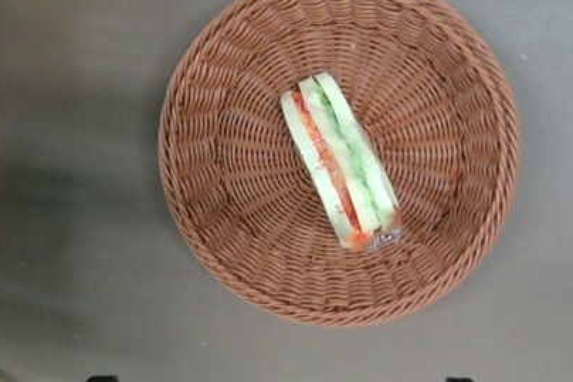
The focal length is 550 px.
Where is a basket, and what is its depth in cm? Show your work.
Pixel: (423, 81)
Endpoints: (159, 147), (518, 147)
Size in pixels = 518 - 159 = 359 px
Real size ~ 29.2 cm
Depth = focal length * real size / size in pixels = 550 * 29.2 / 359 = 44.7 cm
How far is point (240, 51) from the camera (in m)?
0.463
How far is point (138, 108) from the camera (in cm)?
50.3
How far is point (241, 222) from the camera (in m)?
0.515
